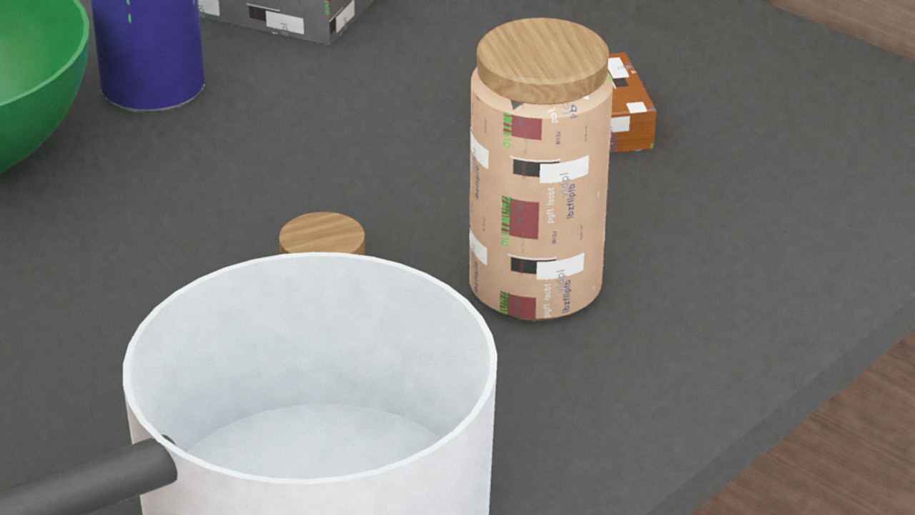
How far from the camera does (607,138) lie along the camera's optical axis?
1065 mm

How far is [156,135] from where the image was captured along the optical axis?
4.152 ft

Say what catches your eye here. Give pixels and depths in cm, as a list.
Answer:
- jar [539, 167]: 104.7 cm

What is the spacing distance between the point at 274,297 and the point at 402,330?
65 mm

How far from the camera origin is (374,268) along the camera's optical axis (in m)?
0.995

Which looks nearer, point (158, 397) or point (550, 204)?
point (158, 397)

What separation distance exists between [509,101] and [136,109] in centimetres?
33.6

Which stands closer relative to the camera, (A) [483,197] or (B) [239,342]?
(B) [239,342]

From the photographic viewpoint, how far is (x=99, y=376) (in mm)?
1070

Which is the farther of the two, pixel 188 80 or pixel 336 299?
pixel 188 80

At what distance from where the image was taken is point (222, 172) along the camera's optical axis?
1231 mm

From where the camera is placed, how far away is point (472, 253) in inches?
43.75

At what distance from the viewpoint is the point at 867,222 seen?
119.0 centimetres

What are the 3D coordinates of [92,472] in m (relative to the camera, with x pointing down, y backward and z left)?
(0.090, -0.856, 0.153)

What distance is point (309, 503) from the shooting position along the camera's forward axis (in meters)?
0.867

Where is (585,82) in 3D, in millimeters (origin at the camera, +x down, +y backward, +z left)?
(-88, -1030, -65)

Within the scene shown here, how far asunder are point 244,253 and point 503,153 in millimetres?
191

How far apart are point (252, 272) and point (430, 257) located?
0.614 feet
